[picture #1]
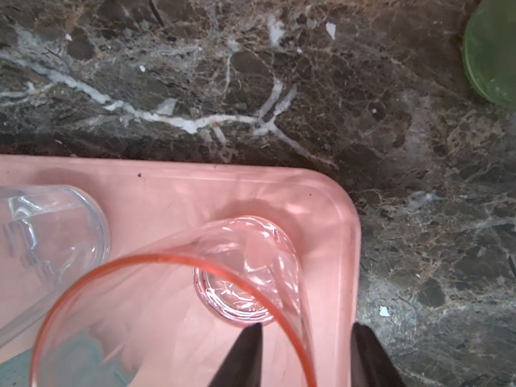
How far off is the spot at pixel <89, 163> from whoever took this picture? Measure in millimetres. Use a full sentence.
The estimated depth of the spot at pixel <89, 163> from the camera is 172 mm.
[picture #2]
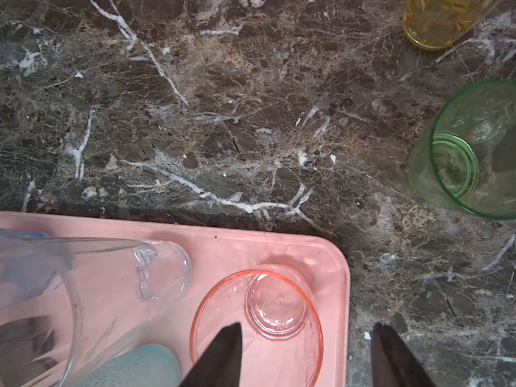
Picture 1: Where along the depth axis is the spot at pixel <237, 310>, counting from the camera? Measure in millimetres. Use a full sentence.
From the lens, the spot at pixel <237, 310> is about 178 mm away.
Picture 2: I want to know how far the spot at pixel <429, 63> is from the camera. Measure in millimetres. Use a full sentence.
Relative to the camera, the spot at pixel <429, 63> sits at a depth of 246 mm.
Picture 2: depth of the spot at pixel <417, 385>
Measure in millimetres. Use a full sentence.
The camera sees the spot at pixel <417, 385> at a depth of 59 mm.
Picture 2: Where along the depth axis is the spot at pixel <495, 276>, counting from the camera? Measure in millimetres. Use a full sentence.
Looking through the camera, the spot at pixel <495, 276> is about 221 mm away.
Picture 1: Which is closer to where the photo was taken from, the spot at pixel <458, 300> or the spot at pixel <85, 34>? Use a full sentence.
Between the spot at pixel <85, 34> and the spot at pixel <458, 300>, the nearer to the camera turns out to be the spot at pixel <458, 300>.
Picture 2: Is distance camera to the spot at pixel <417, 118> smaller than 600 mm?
yes
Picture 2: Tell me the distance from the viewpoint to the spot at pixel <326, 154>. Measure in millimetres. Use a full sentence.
Seen from the camera, the spot at pixel <326, 154> lies at a depth of 265 mm.
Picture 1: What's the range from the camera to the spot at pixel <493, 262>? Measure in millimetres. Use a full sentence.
The spot at pixel <493, 262> has a depth from the camera of 143 mm.
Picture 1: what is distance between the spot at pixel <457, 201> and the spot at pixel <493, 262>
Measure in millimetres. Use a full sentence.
The straight-line distance between the spot at pixel <457, 201> and the spot at pixel <493, 262> is 42 mm.
